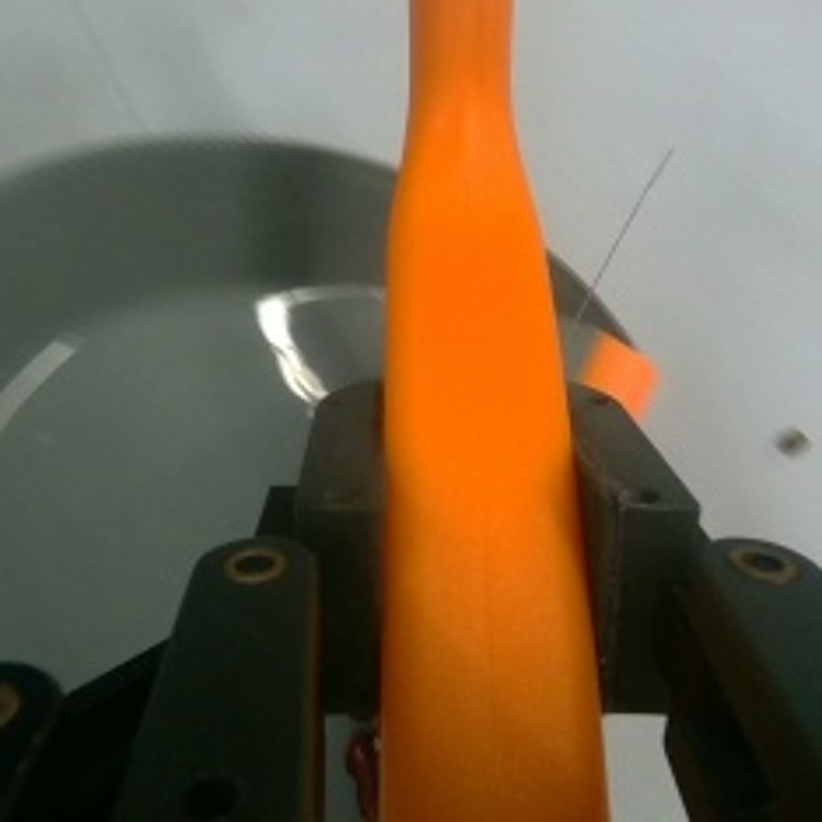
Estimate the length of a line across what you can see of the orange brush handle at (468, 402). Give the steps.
True span ≈ 2.1 cm
Endpoints: (386, 402), (564, 402)
Span in pixels = 564 − 386 = 178 px
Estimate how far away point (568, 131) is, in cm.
21.9
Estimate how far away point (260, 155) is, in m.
0.171
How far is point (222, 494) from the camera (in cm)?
16.9
